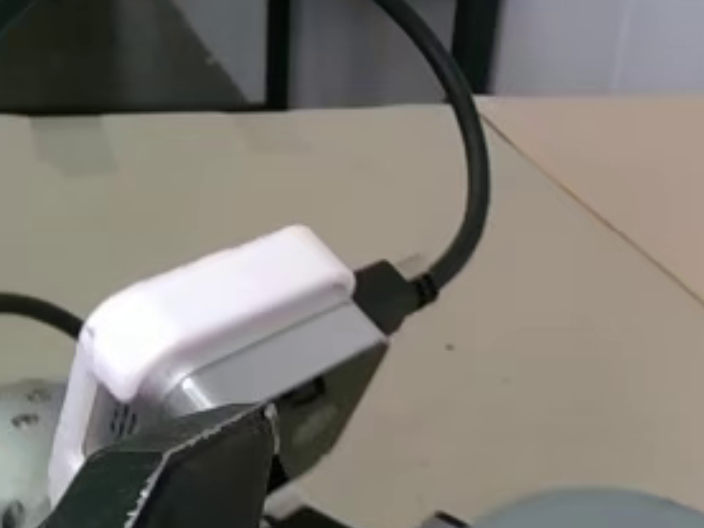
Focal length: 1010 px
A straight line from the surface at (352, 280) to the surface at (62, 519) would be 9.9 centimeters long.
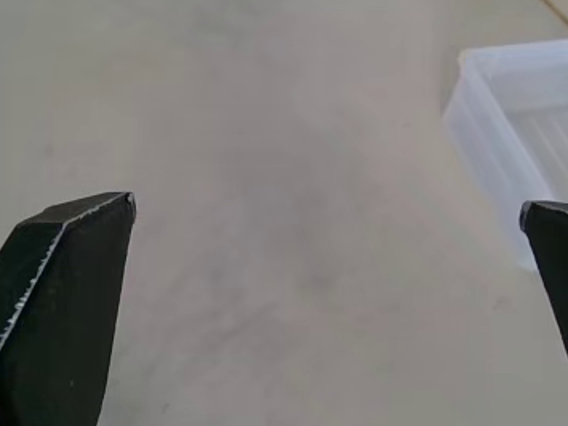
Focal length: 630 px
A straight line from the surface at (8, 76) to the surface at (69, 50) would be 3.3 centimeters long.
